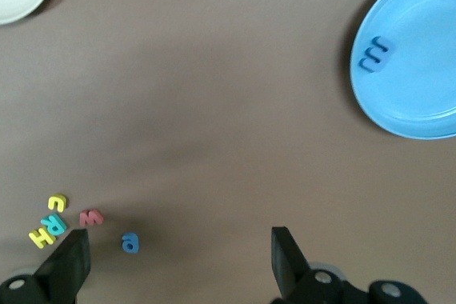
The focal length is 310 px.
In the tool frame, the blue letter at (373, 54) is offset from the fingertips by 205 mm right, 112 mm up and 193 mm forward.
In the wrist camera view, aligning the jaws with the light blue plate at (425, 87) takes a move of 276 mm right and 74 mm up.
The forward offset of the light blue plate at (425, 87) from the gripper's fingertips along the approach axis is 205 mm.
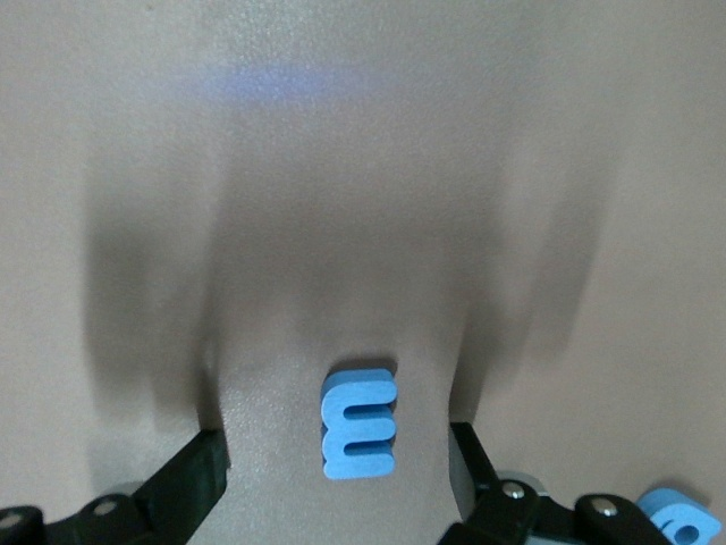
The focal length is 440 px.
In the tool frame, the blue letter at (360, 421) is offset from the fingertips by 9 mm right, 16 mm up and 24 mm back.
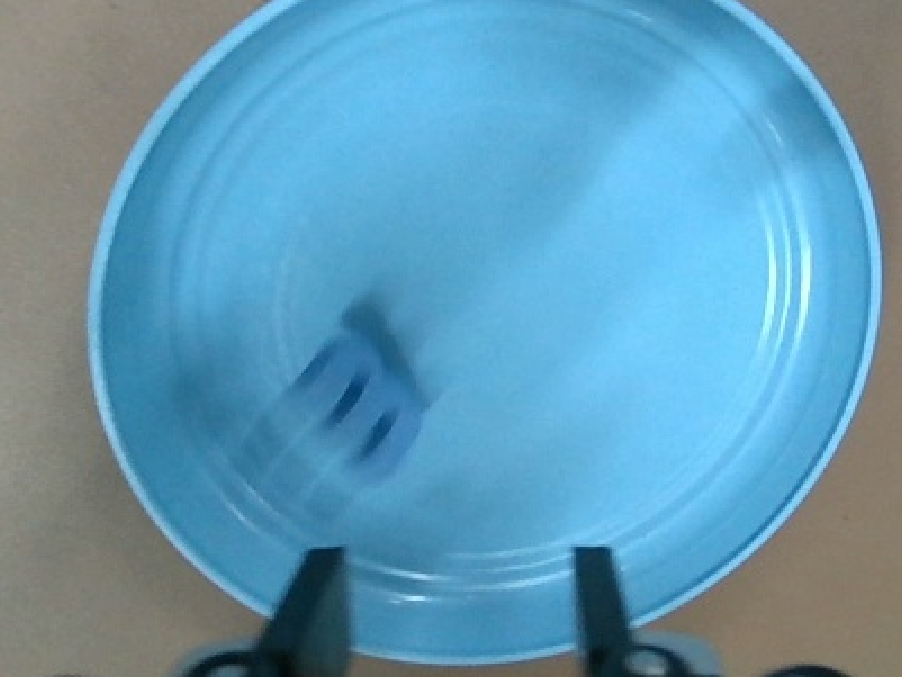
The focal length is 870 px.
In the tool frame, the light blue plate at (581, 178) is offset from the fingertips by 28 mm right, 76 mm up and 72 mm forward.
